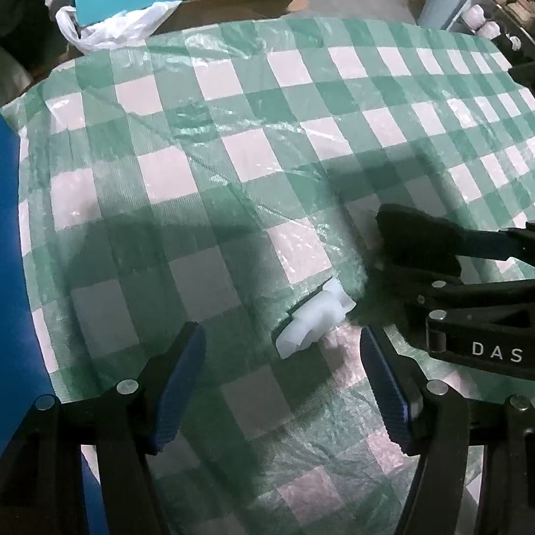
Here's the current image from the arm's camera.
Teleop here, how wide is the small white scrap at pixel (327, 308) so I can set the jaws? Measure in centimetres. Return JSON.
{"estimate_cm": 1.9}
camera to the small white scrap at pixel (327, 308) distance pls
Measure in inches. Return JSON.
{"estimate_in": 6.0}
